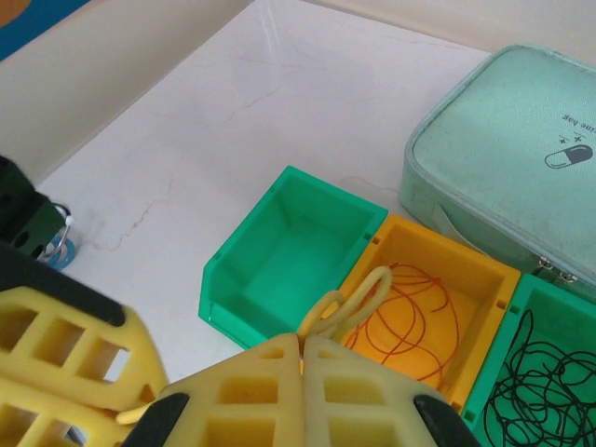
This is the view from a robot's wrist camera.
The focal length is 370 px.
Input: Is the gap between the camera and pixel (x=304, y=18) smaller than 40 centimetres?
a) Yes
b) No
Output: b) No
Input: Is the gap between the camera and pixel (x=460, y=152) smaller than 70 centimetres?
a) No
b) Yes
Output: b) Yes
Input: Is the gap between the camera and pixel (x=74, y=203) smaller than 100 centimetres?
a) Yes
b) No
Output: a) Yes
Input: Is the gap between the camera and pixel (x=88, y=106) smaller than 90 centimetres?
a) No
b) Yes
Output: b) Yes
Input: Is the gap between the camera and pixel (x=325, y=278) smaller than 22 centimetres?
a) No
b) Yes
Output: a) No
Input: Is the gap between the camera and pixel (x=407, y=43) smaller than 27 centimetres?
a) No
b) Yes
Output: a) No
